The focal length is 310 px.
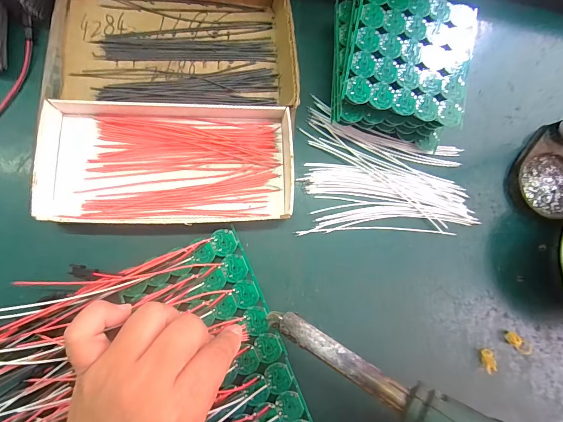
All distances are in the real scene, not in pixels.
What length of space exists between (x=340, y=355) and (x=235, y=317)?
88mm

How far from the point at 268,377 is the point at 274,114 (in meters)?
0.212

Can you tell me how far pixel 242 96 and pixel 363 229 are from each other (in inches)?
6.09

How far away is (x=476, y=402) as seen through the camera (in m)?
0.256

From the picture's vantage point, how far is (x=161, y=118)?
253 millimetres

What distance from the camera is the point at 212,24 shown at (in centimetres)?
27.2

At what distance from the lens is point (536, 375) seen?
270 mm

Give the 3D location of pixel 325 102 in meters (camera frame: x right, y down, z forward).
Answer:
(0.039, -0.098, 0.281)

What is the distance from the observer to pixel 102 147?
0.249m

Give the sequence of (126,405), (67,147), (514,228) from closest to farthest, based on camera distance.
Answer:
(126,405), (67,147), (514,228)

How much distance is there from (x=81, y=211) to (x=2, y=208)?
0.061 metres

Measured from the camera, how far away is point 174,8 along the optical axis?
10.66 inches

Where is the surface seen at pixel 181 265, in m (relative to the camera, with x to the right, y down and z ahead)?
(-0.078, 0.042, 0.240)

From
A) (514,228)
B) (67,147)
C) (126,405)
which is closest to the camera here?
(126,405)

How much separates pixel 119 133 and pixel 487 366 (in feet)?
1.177

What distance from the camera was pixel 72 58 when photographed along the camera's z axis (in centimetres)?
25.2

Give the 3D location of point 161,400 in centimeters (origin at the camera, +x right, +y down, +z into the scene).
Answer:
(-6.1, 9.6, 15.8)

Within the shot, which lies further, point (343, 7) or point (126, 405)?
point (343, 7)

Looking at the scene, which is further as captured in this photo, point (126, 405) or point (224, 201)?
point (224, 201)

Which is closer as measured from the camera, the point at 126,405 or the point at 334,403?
the point at 126,405

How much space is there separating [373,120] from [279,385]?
0.726 feet

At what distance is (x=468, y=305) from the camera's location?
27.4 centimetres

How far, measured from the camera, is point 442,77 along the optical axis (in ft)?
0.812
